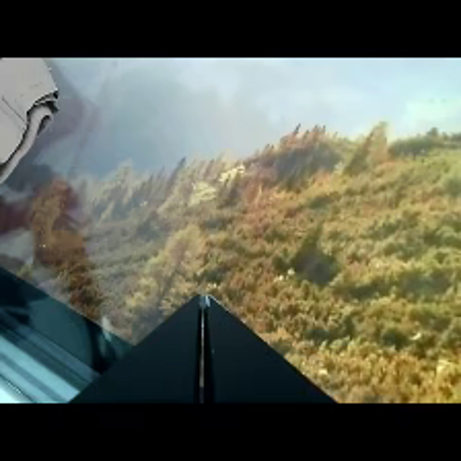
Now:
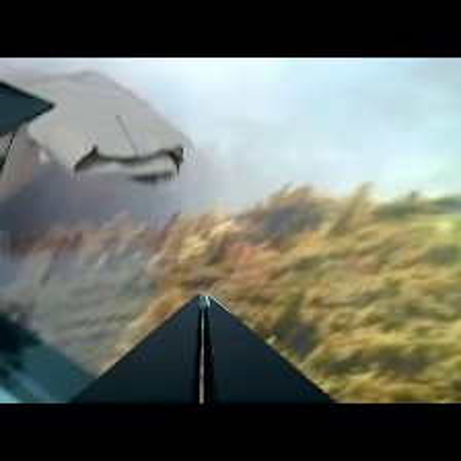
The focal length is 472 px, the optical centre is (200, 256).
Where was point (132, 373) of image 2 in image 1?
on the gripper
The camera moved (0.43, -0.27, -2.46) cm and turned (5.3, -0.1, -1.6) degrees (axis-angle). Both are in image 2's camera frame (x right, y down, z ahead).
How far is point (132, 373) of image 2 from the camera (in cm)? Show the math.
Match in image 1: it moves with the camera, so can't triangulate
Depth by eye ≈ 11.3 cm
